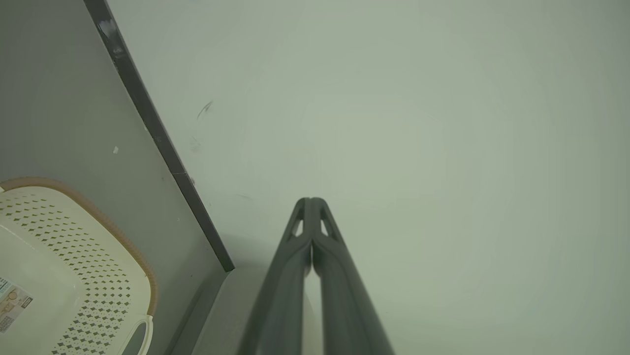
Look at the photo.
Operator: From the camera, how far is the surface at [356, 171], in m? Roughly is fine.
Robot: 0.59
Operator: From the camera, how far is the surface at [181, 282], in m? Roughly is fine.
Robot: 0.65
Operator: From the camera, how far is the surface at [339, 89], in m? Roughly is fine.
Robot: 0.49
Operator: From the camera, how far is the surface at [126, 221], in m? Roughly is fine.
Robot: 0.51
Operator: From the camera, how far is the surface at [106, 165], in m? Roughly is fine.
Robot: 0.47
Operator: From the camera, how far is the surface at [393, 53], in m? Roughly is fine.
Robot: 0.45
